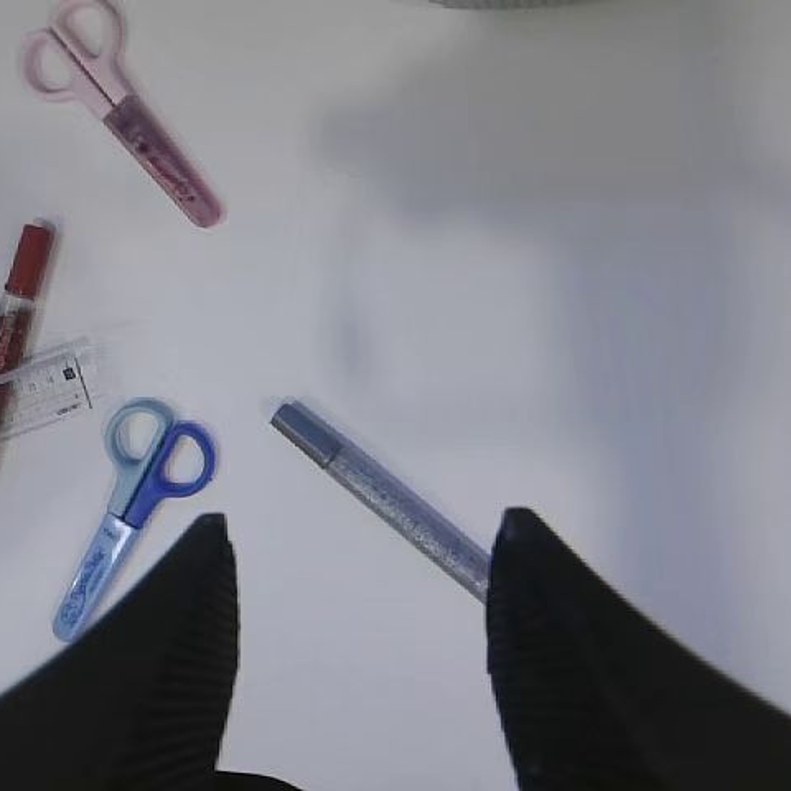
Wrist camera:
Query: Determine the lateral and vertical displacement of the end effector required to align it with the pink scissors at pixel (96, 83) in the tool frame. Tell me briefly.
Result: Just 11.4cm to the left and 3.6cm up.
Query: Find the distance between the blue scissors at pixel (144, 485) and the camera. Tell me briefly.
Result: Depth: 37.7cm.
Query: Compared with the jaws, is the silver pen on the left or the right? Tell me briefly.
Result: I'd say right.
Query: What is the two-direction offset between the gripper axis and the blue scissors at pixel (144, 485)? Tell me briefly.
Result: The gripper should go 9.5cm to the left and 13.3cm down.
